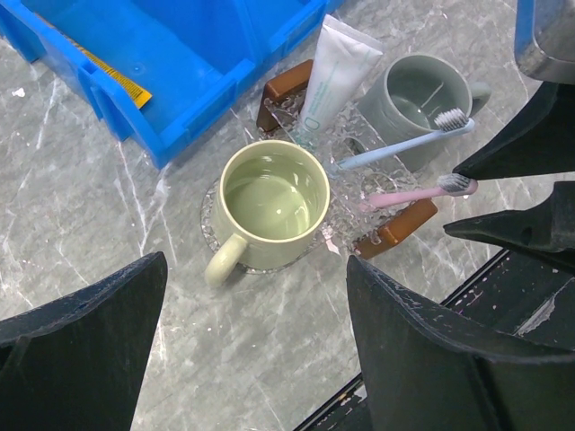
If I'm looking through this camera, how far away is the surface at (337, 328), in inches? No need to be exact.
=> Approximately 15 in.
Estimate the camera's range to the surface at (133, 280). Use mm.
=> The camera is 112 mm from the surface at (133, 280).
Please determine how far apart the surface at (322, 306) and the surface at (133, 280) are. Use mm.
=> It's about 295 mm.
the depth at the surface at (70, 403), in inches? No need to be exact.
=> Depth: 3 in.
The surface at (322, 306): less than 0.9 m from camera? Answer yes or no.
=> yes
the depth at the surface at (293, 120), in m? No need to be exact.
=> The depth is 0.37 m.
